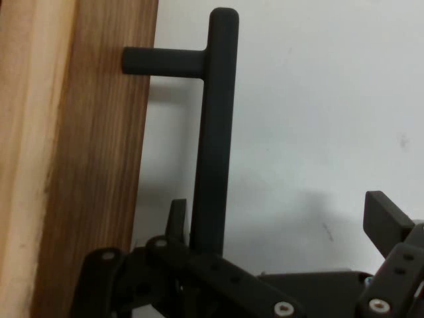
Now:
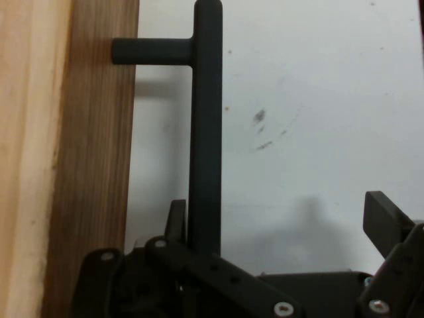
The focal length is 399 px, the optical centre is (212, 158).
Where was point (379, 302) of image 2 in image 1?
on the gripper
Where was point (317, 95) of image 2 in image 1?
out of view
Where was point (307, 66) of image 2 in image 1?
out of view
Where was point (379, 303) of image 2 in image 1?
on the gripper
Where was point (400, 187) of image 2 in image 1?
out of view
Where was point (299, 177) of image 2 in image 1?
out of view
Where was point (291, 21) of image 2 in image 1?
out of view
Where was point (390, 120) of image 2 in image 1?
out of view
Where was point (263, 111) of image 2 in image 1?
out of view
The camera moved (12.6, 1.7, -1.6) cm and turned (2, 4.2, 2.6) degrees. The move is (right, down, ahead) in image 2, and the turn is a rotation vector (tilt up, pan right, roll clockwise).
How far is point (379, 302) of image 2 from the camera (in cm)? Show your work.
Same point in image 1: it moves with the camera, so can't triangulate
Estimated depth ≈ 9.4 cm
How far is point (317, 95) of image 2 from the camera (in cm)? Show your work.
Same point in image 1: out of view, so can't triangulate
Estimated depth ≈ 26.3 cm
